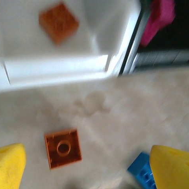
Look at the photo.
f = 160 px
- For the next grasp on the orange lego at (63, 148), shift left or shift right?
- left
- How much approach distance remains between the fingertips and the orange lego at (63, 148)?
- 1.7 inches
